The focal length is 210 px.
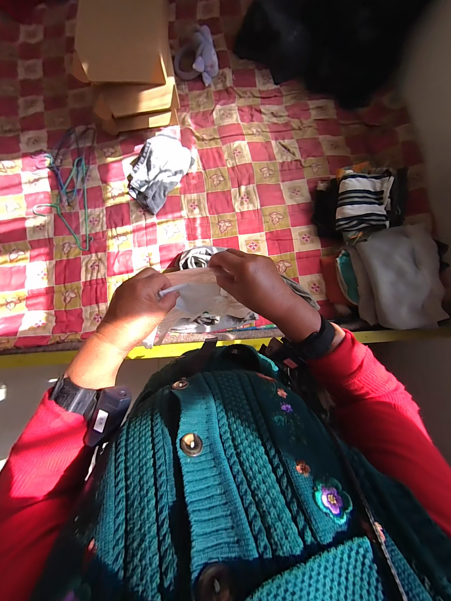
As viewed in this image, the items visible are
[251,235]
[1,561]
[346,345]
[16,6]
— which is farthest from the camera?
[16,6]

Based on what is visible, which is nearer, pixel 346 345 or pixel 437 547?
pixel 437 547

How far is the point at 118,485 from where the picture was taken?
0.193 metres

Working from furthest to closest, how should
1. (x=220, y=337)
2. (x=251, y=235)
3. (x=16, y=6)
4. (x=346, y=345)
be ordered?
(x=16, y=6), (x=251, y=235), (x=220, y=337), (x=346, y=345)

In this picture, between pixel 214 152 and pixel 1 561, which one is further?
pixel 214 152

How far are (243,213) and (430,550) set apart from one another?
2.823ft

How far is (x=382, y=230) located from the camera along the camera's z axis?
2.300 ft

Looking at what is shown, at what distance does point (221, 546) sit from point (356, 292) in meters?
0.763

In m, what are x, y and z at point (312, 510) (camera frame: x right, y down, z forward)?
(0.067, 0.162, 0.165)

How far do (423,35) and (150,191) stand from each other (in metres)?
1.105

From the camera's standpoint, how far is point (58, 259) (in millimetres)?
813

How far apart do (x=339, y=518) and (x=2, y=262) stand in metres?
1.161

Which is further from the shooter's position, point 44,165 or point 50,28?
point 50,28

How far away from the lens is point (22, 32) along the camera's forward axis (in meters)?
0.946

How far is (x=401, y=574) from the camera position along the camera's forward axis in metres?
0.136

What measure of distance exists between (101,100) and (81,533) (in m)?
1.102

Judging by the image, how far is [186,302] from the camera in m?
0.363

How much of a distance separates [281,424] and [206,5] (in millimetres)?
1626

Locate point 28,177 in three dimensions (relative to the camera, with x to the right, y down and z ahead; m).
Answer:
(-0.784, -0.489, 0.850)

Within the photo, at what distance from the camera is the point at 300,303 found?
302mm

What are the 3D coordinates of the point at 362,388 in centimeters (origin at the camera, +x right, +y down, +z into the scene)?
(19.1, 12.2, 29.7)

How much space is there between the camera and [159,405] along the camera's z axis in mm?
264

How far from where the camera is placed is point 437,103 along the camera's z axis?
2.453ft
